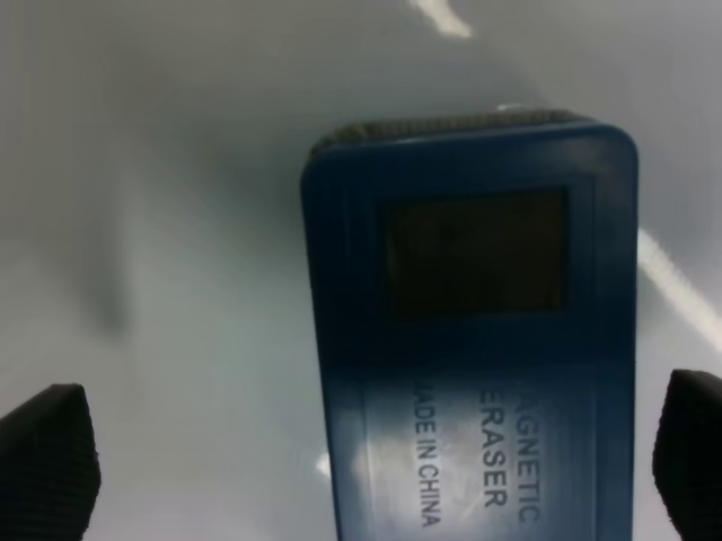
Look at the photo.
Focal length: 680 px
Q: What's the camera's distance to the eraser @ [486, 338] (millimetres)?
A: Approx. 117 mm.
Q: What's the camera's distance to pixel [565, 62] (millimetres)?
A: Approx. 152 mm.
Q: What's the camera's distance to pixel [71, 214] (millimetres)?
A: Approx. 161 mm.
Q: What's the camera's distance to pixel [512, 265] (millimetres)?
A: Approx. 114 mm.
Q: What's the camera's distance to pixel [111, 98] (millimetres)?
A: Approx. 155 mm.
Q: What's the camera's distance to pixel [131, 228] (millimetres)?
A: Approx. 161 mm.
